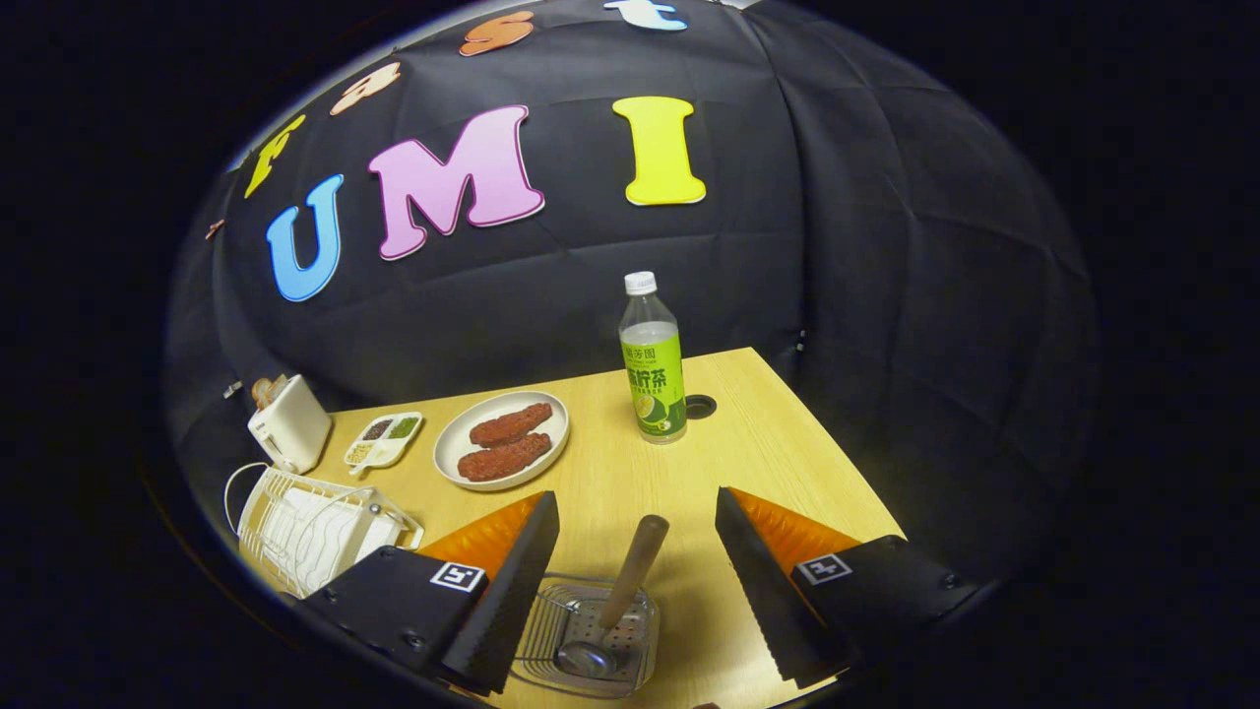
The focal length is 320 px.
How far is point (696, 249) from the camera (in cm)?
59.6
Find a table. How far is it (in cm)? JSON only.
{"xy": [788, 463], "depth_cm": 29.7}
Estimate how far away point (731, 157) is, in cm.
50.9
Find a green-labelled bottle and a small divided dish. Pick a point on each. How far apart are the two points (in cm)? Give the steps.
Green-labelled bottle: at (652, 359), depth ≈ 31.5 cm
Small divided dish: at (384, 440), depth ≈ 41.1 cm
Difference across the image ≈ 47.3 cm
Depth difference = 41.1 - 31.5 = 9.6 cm
Distance = √(difference across the image² + depth difference²) = √(47.3² + 9.6²) = 48.3 cm
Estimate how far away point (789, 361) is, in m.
0.78
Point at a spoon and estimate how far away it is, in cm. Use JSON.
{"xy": [619, 601], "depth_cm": 12.5}
